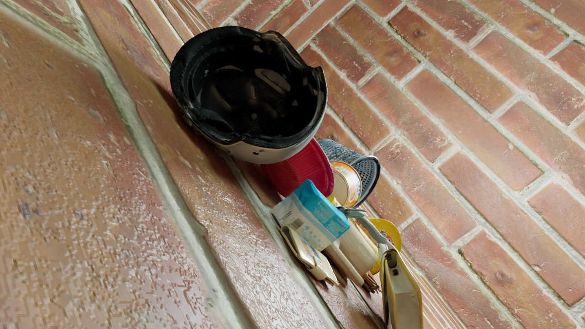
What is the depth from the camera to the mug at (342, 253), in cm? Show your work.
Edges: (334, 241), (378, 288)
Physical span across the line of sight: about 12.9 cm
Span in the image = sqrt((378 - 334)^2 + (288 - 241)^2) = 64 px
Focal length: about 420 px
Distance from the camera = focal length * physical span / span in the image = 420 * 12.9 / 64 = 84.7 cm
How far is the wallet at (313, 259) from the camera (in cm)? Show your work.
Edges: (280, 227), (338, 285)
Physical span across the line of sight: about 13.6 cm
Span in the image = sqrt((338 - 280)^2 + (285 - 227)^2) = 82 px
Distance from the camera = focal length * physical span / span in the image = 420 * 13.6 / 82 = 69.7 cm
